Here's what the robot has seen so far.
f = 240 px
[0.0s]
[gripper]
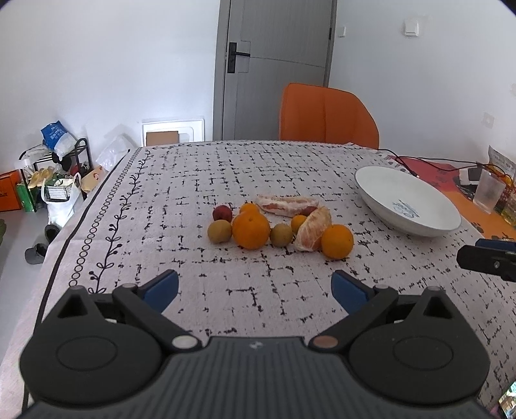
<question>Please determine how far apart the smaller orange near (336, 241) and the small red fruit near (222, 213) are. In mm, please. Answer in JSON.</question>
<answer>{"value_mm": 134}</answer>
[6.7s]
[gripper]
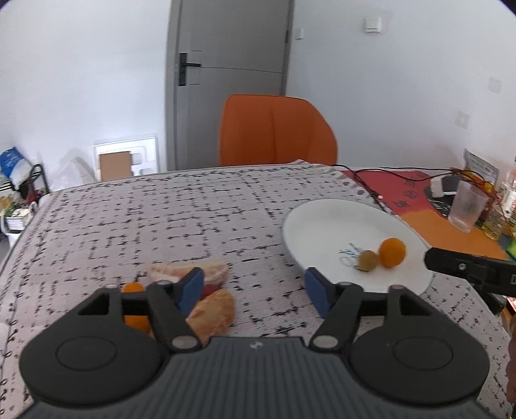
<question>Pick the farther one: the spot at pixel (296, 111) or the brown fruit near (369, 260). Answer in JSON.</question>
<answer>{"value": "spot at pixel (296, 111)"}</answer>
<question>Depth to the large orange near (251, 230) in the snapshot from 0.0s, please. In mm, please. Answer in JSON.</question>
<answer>{"value_mm": 244}</answer>
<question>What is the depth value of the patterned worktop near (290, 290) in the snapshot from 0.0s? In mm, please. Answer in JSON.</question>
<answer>{"value_mm": 214}</answer>
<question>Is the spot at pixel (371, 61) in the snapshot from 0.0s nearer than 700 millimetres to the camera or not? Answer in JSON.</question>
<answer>{"value": false}</answer>
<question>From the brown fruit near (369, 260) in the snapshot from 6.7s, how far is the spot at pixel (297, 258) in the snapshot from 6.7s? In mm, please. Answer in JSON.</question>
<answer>{"value_mm": 100}</answer>
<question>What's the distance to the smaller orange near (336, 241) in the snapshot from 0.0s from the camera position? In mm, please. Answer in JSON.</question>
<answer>{"value_mm": 239}</answer>
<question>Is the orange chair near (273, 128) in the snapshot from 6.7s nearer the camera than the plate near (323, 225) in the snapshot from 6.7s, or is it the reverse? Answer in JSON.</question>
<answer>{"value": "plate"}</answer>
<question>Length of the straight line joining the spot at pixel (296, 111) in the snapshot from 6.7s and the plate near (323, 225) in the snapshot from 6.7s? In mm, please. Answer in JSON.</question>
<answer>{"value_mm": 643}</answer>
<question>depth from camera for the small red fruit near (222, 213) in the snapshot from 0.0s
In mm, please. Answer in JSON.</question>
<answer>{"value_mm": 281}</answer>
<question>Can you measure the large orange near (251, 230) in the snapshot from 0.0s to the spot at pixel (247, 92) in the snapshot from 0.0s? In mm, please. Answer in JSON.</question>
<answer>{"value_mm": 1602}</answer>
